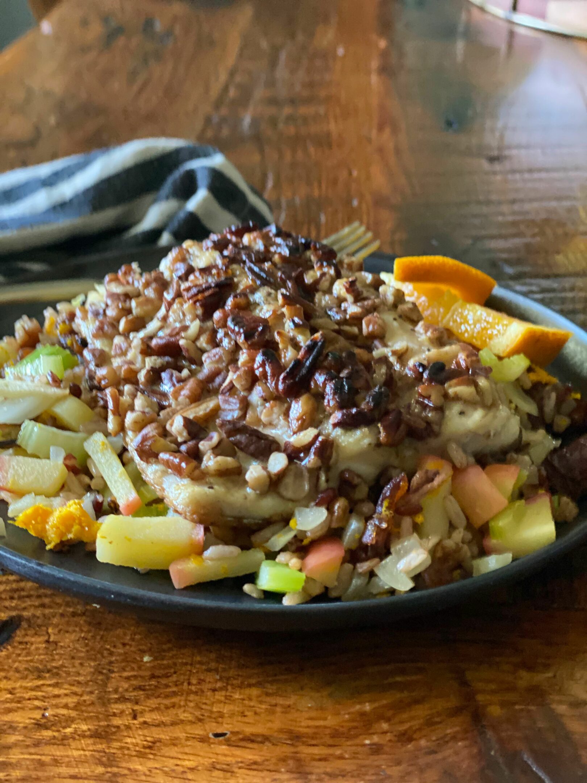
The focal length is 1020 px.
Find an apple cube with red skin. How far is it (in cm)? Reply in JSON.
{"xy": [213, 568], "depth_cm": 28.9}
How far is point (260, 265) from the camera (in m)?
0.344
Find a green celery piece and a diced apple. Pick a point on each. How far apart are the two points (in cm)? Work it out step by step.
Green celery piece: pixel (50, 438), depth: about 32.6 cm
Diced apple: pixel (147, 541), depth: about 29.1 cm
Offset across the image: about 4.6 cm
Depth offset = 32.6 - 29.1 = 3.5 cm
Total distance = sqrt(offset across the image^2 + depth offset^2) = sqrt(4.6^2 + 3.5^2) = 5.8 cm
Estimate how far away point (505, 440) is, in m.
0.316
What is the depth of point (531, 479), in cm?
31.8
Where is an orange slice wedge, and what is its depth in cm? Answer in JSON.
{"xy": [505, 333], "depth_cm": 34.7}
